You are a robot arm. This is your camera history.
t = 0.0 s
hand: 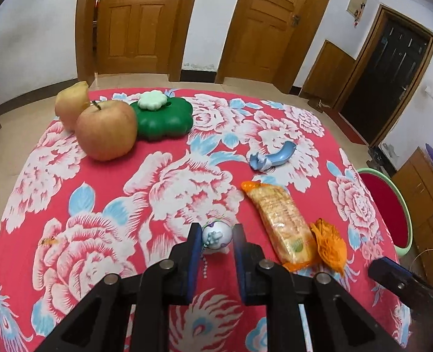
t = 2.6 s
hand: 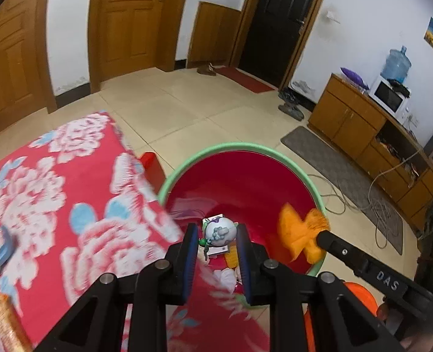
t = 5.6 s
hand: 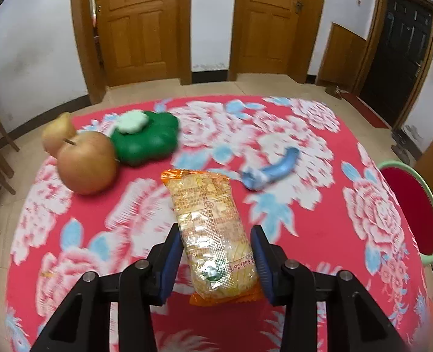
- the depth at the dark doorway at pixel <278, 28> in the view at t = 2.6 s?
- 1730 mm
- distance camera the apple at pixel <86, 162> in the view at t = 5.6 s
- 144 mm
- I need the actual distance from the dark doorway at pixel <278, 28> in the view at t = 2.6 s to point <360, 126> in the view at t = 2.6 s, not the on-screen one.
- 1623 mm
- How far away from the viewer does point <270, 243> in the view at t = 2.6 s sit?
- 380 mm
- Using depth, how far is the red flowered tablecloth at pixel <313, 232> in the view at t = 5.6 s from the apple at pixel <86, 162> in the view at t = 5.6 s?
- 227 mm
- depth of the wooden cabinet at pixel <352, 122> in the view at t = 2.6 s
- 1203 mm
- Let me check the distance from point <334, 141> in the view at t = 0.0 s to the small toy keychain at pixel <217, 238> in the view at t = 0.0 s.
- 360 mm
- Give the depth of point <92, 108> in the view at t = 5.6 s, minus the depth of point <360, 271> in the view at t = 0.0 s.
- 1209 mm
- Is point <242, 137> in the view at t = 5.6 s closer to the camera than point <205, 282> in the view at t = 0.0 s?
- No
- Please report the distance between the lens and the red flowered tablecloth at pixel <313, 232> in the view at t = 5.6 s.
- 161 mm
